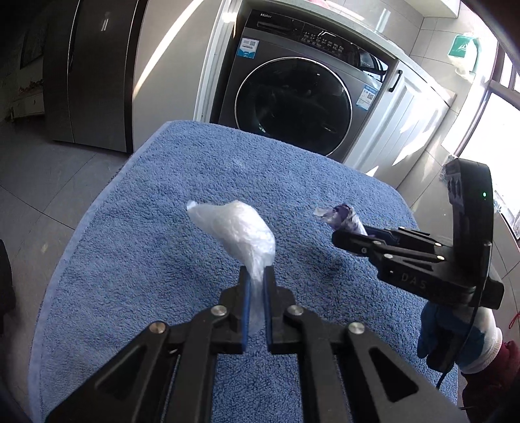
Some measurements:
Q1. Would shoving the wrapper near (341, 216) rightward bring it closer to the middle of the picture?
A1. no

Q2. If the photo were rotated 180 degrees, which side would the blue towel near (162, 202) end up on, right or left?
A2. right

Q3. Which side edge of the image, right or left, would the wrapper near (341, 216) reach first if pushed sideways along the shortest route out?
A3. right

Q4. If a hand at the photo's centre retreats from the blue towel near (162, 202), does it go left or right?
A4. right

